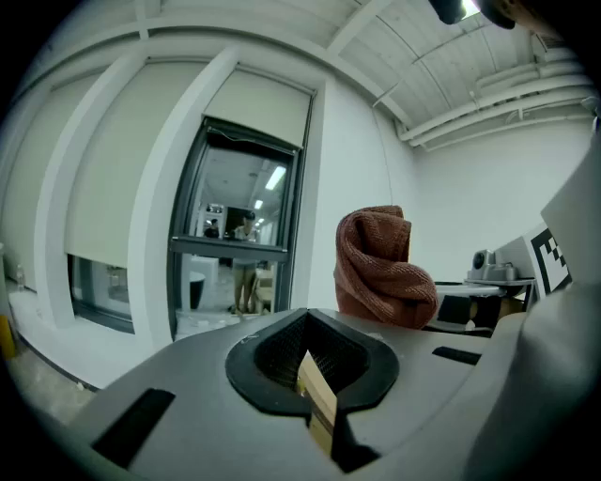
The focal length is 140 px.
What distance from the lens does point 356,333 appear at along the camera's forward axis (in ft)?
0.218

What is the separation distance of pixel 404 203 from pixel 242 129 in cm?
149.5

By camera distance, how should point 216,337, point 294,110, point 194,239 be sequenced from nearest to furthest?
point 216,337 → point 194,239 → point 294,110

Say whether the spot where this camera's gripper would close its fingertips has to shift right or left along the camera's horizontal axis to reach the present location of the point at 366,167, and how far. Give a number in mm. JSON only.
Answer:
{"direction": "right", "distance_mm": 466}

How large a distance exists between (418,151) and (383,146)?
88.1 cm

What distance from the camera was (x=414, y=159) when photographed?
1442 millimetres

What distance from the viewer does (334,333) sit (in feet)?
0.238

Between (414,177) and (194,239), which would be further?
(414,177)

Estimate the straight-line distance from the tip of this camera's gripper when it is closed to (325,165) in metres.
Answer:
0.836

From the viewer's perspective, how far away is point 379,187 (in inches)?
39.60

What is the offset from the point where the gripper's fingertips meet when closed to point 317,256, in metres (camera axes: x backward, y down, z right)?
(-0.626, 0.038, 0.068)

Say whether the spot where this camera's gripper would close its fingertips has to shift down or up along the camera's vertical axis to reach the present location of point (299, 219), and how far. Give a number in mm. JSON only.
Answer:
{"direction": "up", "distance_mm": 189}

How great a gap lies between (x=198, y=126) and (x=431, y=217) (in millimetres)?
2256

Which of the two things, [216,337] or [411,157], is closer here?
[216,337]

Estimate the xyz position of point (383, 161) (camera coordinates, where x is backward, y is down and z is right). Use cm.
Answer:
(-106.5, -69.6, 71.0)

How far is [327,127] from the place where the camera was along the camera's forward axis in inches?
31.51

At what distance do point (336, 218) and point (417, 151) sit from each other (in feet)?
5.944

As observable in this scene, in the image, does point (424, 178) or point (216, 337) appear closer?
point (216, 337)

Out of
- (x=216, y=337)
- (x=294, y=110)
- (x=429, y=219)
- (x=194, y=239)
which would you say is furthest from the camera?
(x=429, y=219)

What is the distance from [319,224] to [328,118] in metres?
0.776

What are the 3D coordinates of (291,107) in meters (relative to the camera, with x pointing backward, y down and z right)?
(-0.905, -1.075, -0.096)

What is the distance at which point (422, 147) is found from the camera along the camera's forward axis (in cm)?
135.0

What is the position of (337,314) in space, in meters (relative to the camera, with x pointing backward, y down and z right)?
(-0.093, 0.053, 0.024)

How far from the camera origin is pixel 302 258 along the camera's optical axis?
82.4 cm

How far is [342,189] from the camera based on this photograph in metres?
0.825

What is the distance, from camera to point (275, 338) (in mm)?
67

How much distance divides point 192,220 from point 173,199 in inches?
11.39
